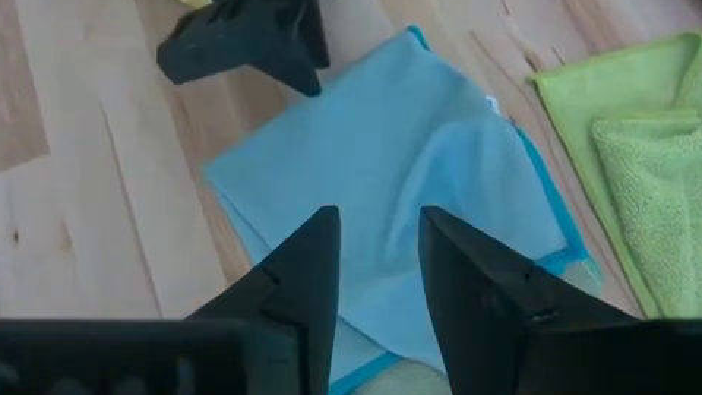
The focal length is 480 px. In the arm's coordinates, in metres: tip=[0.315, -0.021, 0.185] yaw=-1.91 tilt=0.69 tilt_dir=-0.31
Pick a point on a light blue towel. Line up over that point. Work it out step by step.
Light blue towel: pixel (382, 148)
Spot straight below the gripper: (357, 275)
Error right in the image ≈ 0.018 m
Error up in the image ≈ 0.083 m
Image right, in the arm's axes = (cos(yaw), sin(yaw)) = (cos(-1.91), sin(-1.91)) = (-0.333, -0.943)
Image up, in the arm's axes = (-sin(yaw), cos(yaw)) = (0.943, -0.333)
Move = error right × image right + error up × image up = 0.018 × (-0.333, -0.943) + 0.083 × (0.943, -0.333) = (0.072, -0.045) m
Goal = tip + move = (0.315, -0.021) + (0.072, -0.045) = (0.387, -0.066) m
Length of the move = √(0.072² + (-0.045)²) = 0.085 m
Lined up before the move (within 0.02 m)? 0.085 ≥ 0.02, so no
